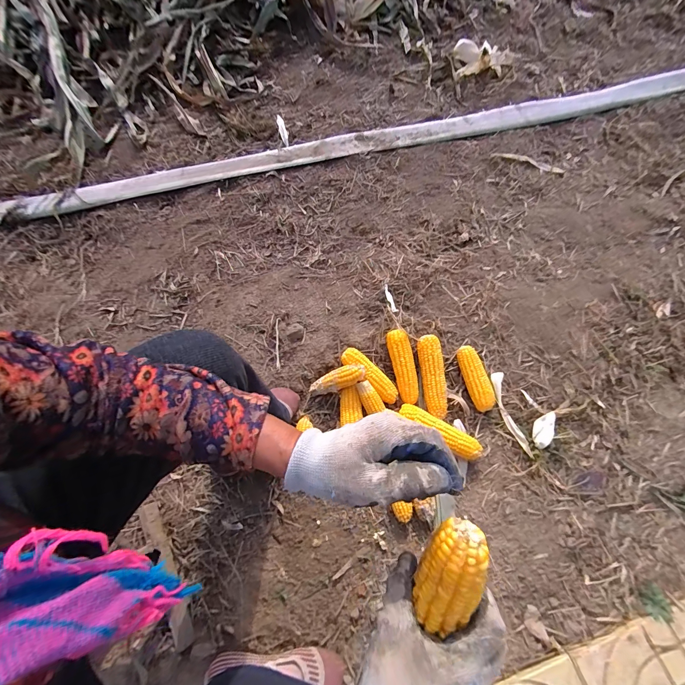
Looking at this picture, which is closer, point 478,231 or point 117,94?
point 478,231

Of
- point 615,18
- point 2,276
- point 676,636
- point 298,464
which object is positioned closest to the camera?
point 298,464

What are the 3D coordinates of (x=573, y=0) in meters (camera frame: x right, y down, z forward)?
(1.090, -1.613, 1.516)

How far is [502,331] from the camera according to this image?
0.828m

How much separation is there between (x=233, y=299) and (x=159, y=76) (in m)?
1.134

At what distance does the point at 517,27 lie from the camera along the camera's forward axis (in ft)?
4.658

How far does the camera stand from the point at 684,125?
1144mm

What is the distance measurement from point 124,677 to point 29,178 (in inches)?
56.35

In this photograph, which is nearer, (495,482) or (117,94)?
(495,482)

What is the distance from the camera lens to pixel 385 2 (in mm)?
1406

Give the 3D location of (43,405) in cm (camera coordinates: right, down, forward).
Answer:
(-21.2, 4.5, 22.8)

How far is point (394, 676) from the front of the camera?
22.6 cm

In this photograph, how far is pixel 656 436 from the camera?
0.737 m

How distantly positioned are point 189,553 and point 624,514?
908 mm

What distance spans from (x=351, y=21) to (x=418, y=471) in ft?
6.139

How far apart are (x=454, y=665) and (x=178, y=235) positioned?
1.112 meters

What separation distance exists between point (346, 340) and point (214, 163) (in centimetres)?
79.7

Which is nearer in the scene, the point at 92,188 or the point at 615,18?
the point at 92,188

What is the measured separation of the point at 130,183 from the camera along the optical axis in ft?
3.461

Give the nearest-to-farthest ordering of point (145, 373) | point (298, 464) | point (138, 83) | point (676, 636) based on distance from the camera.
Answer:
point (298, 464) → point (145, 373) → point (676, 636) → point (138, 83)

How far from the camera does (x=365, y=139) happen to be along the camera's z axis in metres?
1.119

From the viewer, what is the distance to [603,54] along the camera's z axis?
1.340m

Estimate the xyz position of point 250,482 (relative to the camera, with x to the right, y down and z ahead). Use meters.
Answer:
(-0.201, 0.305, 0.701)
